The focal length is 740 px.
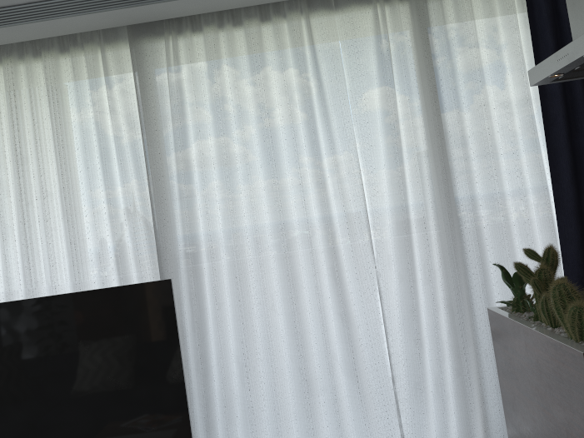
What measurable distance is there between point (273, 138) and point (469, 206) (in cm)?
105

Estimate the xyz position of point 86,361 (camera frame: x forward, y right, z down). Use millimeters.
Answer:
(2484, -693, 480)

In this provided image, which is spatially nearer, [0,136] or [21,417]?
[21,417]

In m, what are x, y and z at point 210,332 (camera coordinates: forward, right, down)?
(3.84, -0.42, 0.59)

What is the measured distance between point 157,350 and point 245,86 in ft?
5.89

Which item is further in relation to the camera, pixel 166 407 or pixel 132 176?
pixel 132 176

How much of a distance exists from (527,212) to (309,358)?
133 cm

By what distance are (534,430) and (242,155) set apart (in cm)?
193

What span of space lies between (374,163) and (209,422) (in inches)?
61.6

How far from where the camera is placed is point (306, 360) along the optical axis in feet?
12.4

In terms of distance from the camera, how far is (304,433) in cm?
380

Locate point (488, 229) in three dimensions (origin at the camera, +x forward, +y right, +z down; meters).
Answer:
(3.82, 1.01, 0.05)

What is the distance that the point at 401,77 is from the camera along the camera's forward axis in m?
3.81

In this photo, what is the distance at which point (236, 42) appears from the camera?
384 cm

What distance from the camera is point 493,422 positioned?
3786 mm

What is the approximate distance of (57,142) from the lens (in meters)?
3.81

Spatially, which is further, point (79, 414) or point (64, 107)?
point (64, 107)

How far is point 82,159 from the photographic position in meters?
3.88

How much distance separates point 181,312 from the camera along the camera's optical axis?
12.6 feet

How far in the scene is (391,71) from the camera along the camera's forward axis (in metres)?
3.75

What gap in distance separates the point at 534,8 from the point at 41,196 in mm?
2738
